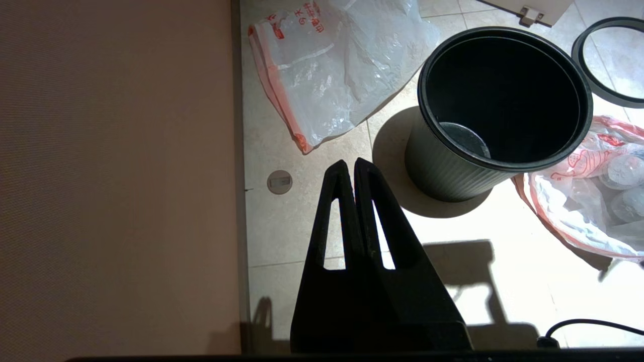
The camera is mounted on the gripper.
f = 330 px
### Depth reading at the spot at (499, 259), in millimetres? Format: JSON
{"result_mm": 697}

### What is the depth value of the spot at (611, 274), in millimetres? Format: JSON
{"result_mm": 673}

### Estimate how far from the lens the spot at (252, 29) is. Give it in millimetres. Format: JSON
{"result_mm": 930}

